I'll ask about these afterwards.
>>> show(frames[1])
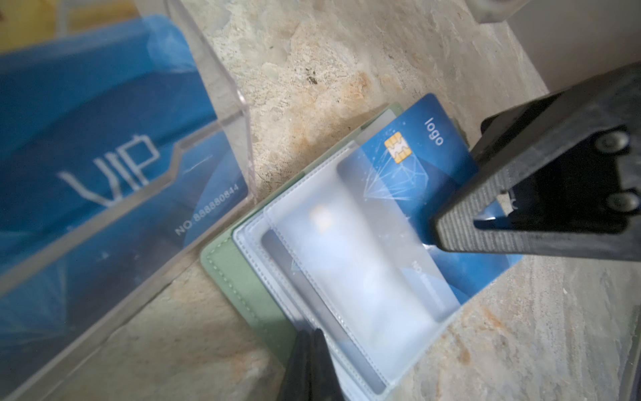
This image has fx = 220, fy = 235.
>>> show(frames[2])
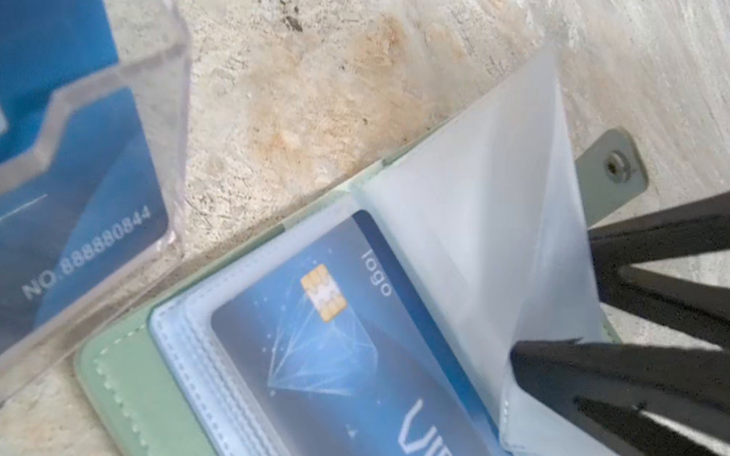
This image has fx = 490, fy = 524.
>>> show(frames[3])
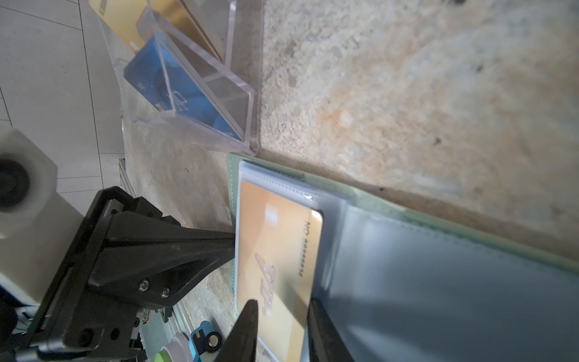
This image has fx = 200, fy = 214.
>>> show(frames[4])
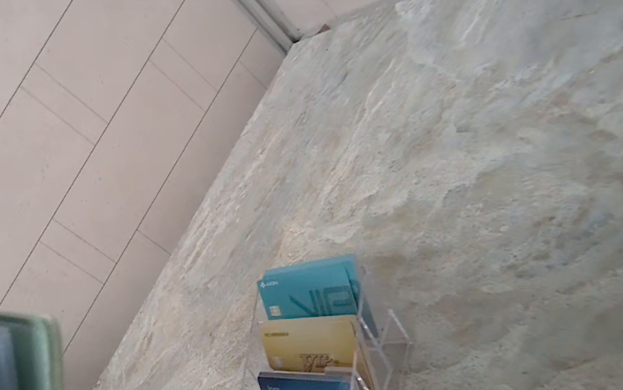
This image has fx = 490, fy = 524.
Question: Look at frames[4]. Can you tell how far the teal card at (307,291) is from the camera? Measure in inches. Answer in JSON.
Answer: {"result_in": 14.9}

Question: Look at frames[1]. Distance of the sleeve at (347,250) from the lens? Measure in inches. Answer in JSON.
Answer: {"result_in": 3.9}

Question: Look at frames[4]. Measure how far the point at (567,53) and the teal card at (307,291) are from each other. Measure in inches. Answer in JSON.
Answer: {"result_in": 10.1}

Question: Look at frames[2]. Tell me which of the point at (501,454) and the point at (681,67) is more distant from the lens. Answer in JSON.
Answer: {"result": "point at (681,67)"}

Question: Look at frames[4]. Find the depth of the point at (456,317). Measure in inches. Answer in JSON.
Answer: {"result_in": 14.7}

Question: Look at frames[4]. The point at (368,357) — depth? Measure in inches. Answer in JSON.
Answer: {"result_in": 13.4}

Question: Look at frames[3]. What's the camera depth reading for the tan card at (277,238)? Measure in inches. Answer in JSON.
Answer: {"result_in": 3.8}

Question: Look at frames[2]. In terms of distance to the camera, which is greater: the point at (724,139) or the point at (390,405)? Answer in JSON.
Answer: {"result": "point at (724,139)"}

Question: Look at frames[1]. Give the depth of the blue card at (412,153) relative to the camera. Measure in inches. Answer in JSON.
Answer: {"result_in": 4.1}

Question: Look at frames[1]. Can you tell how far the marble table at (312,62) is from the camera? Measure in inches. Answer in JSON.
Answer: {"result_in": 5.7}

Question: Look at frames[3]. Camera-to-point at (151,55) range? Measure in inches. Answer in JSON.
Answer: {"result_in": 3.7}

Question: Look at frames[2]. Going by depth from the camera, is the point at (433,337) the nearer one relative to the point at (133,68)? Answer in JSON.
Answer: {"result": false}

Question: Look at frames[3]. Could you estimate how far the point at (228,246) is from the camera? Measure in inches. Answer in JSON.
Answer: {"result_in": 5.2}

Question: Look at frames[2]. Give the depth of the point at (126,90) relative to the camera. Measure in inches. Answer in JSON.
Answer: {"result_in": 2.9}

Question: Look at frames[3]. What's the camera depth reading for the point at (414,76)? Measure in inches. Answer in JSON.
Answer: {"result_in": 2.5}

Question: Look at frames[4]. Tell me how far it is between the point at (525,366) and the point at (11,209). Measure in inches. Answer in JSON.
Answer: {"result_in": 24.4}

